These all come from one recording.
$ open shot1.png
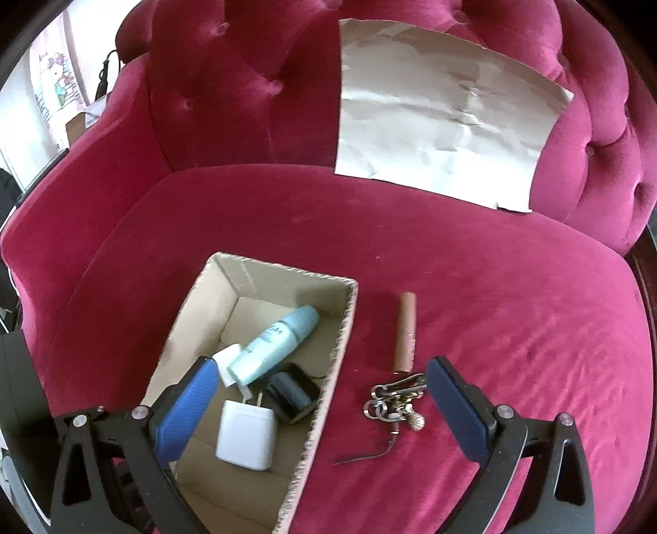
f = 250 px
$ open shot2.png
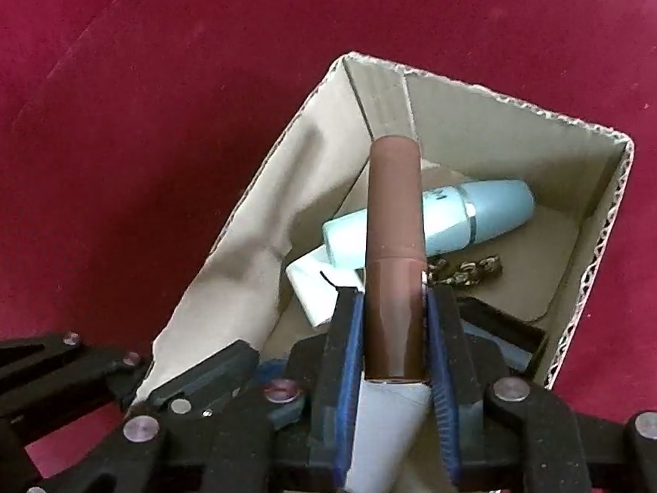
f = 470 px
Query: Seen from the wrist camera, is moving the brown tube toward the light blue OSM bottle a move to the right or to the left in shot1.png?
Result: Left.
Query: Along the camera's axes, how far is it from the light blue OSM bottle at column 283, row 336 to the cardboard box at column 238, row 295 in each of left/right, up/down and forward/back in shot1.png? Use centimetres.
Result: Left by 5.5 cm; up by 2.8 cm; forward by 5.4 cm.
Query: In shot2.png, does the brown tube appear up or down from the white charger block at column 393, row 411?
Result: Up.
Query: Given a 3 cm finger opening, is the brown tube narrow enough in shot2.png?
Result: Yes.
